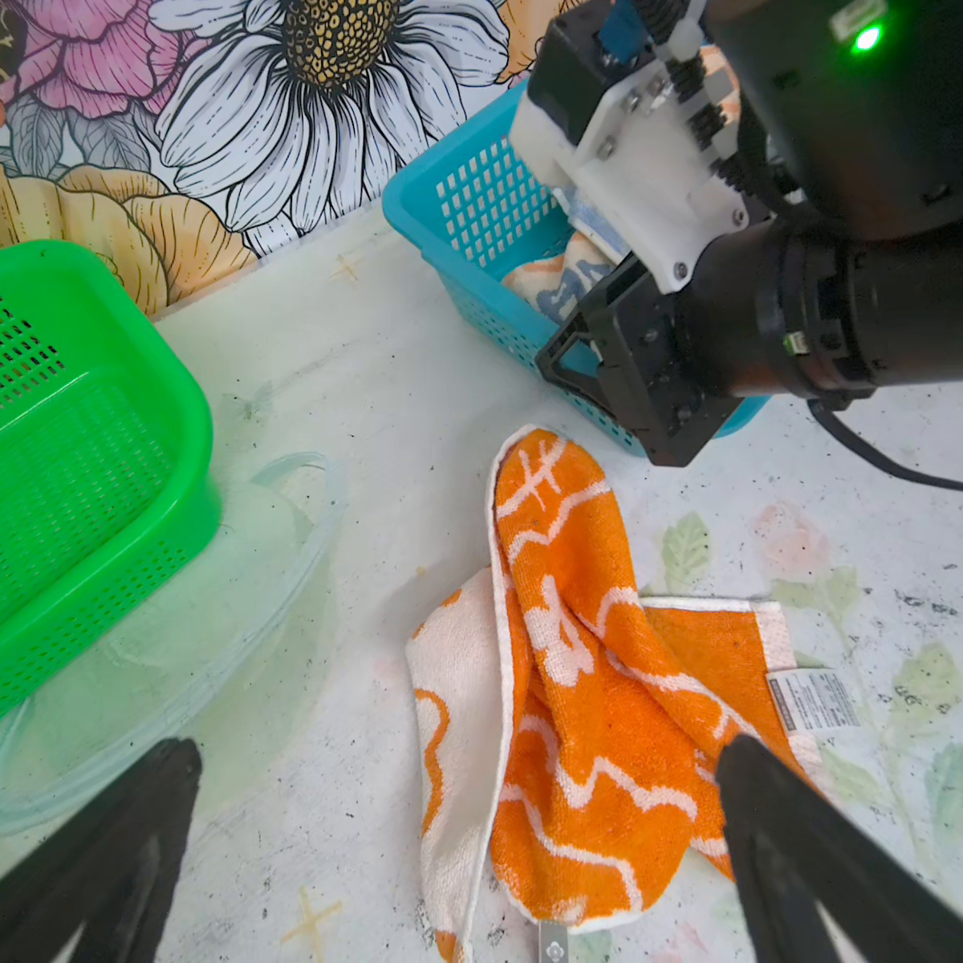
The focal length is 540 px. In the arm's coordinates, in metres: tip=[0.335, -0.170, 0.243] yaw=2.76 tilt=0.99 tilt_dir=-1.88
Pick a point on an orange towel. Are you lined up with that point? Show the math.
Orange towel: pixel (583, 709)
Where the gripper would land if lowered straight down: (497, 785)
Offset right in the picture ≈ 0.041 m
Offset up in the picture ≈ 0.028 m
Picture right, in the arm's axes = (cos(yaw), sin(yaw)) = (cos(2.76), sin(2.76)) = (-0.928, 0.372)
Picture up, in the arm's axes = (-sin(yaw), cos(yaw)) = (-0.372, -0.928)
Move = offset right × picture right + offset up × picture up = 0.041 × (-0.928, 0.372) + 0.028 × (-0.372, -0.928) = (-0.048, -0.011) m
Goal = tip + move = (0.335, -0.170) + (-0.048, -0.011) = (0.287, -0.181) m
Length of the move = √((-0.048)² + (-0.011)²) = 0.049 m
Lined up (within 0.02 m)? 0.049 ≥ 0.02, so no
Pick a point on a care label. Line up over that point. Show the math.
Care label: pixel (810, 699)
Where the gripper would land if lowered straight down: (497, 785)
Offset right in the picture ≈ 0.170 m
Offset up in the picture ≈ 0.037 m
Picture right, in the arm's axes = (cos(yaw), sin(yaw)) = (cos(2.76), sin(2.76)) = (-0.928, 0.372)
Picture up, in the arm's axes = (-sin(yaw), cos(yaw)) = (-0.372, -0.928)
Move = offset right × picture right + offset up × picture up = 0.170 × (-0.928, 0.372) + 0.037 × (-0.372, -0.928) = (-0.172, 0.029) m
Goal = tip + move = (0.335, -0.170) + (-0.172, 0.029) = (0.163, -0.141) m
Length of the move = √((-0.172)² + 0.029²) = 0.174 m
Lined up already (within 0.02 m)? 0.174 ≥ 0.02, so no
